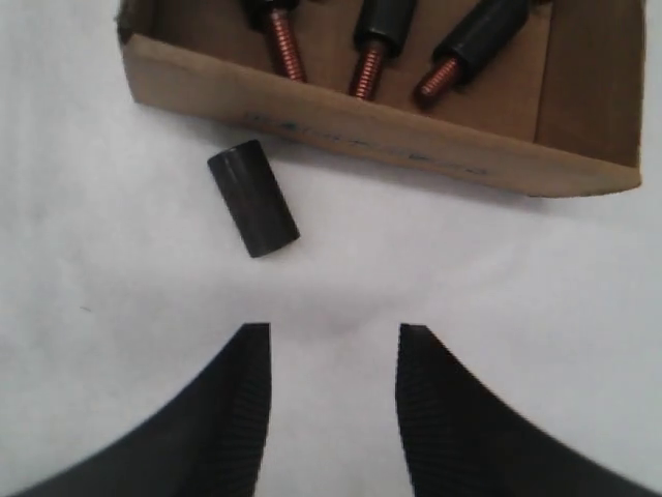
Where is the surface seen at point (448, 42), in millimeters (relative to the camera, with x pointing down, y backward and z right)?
(-64, -181, 41)

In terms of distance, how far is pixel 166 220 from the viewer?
6.56 inches

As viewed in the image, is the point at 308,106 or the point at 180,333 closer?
the point at 308,106

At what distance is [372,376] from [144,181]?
0.344 ft

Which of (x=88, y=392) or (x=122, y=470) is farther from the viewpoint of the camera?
(x=88, y=392)

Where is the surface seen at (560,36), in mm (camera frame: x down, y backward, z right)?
(-73, -197, 87)

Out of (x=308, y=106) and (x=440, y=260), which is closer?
(x=308, y=106)

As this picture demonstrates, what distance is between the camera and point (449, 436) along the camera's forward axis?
77 millimetres

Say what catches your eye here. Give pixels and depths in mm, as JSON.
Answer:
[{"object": "black sleeve", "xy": [253, 200], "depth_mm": 160}, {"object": "cardboard box", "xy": [372, 128], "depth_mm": 142}]

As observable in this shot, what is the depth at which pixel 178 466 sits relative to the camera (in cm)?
6.4

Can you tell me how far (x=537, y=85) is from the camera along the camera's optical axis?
0.671 ft

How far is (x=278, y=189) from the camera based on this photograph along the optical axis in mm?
166

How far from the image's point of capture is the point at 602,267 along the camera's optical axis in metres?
0.219

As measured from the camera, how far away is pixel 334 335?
0.184 metres

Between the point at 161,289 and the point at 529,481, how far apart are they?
13.1 cm

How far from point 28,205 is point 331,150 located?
9.7cm

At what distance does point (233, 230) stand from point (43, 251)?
57 millimetres

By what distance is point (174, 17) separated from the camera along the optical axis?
0.164 m
